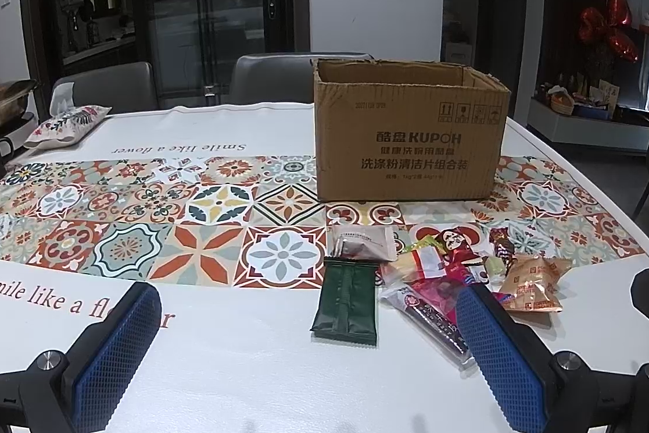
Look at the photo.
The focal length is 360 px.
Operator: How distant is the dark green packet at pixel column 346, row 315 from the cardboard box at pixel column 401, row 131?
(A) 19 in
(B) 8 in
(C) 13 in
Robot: B
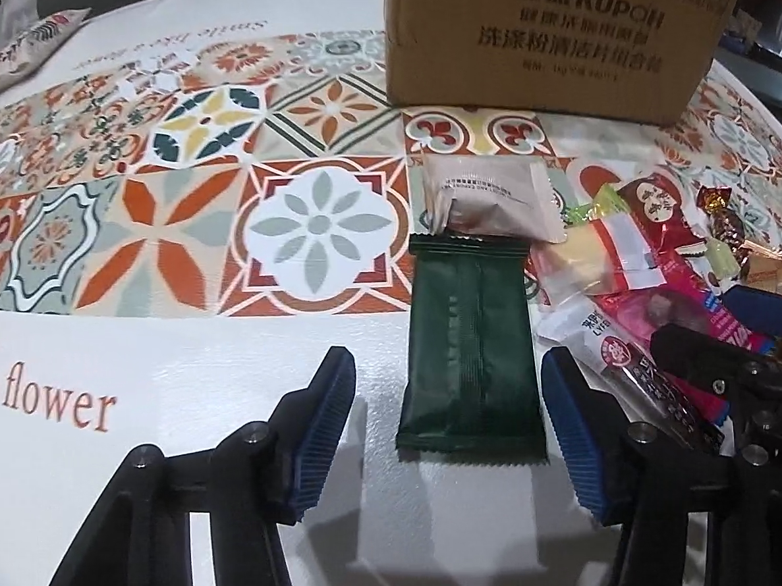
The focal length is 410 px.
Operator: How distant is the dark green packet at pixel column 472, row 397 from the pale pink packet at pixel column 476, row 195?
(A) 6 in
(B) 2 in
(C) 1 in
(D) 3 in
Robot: D
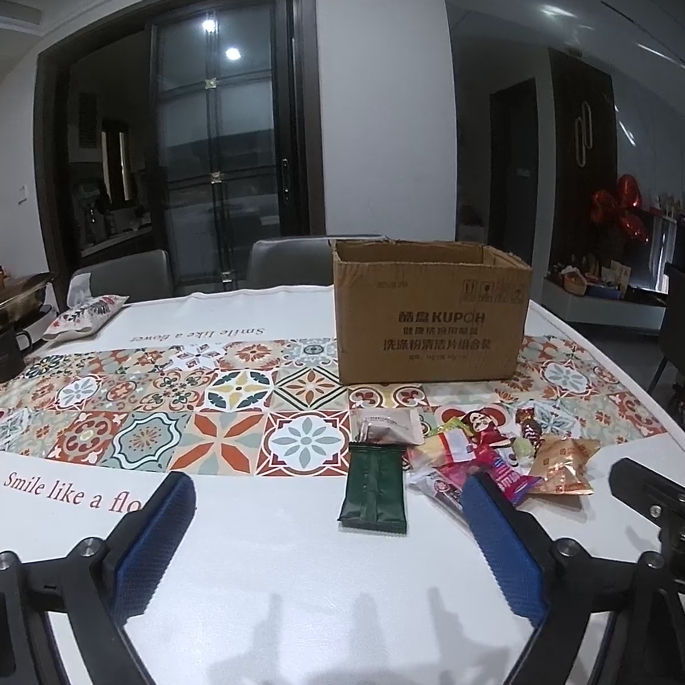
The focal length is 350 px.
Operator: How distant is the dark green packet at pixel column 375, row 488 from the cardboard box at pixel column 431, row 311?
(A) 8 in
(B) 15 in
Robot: A
